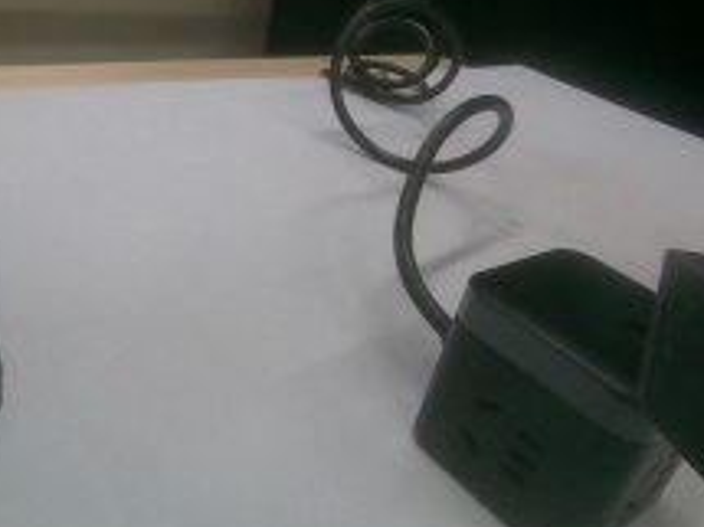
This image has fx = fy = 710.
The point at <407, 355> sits 26.6cm from the camera.
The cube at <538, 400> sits 19.1cm from the camera.
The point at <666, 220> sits 44.8cm from the camera.
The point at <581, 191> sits 45.8cm from the camera.
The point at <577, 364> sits 18.2cm from the camera.
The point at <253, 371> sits 23.5cm from the camera.
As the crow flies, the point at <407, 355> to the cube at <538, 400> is 8.0cm.
